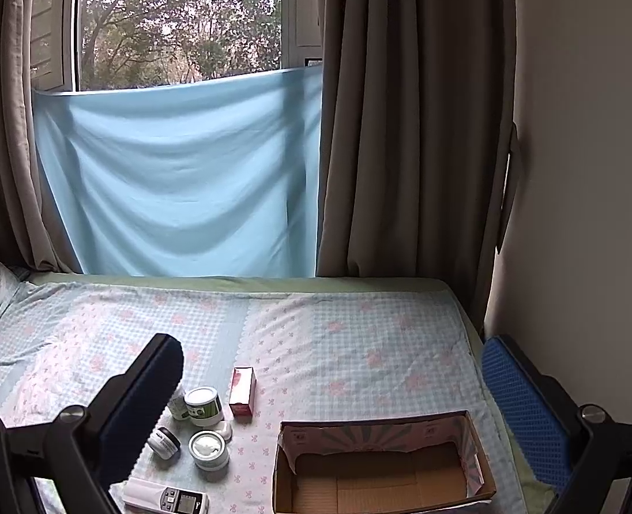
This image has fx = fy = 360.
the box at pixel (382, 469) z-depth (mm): 537
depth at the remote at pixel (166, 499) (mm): 467
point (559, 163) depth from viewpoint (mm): 659
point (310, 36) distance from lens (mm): 972
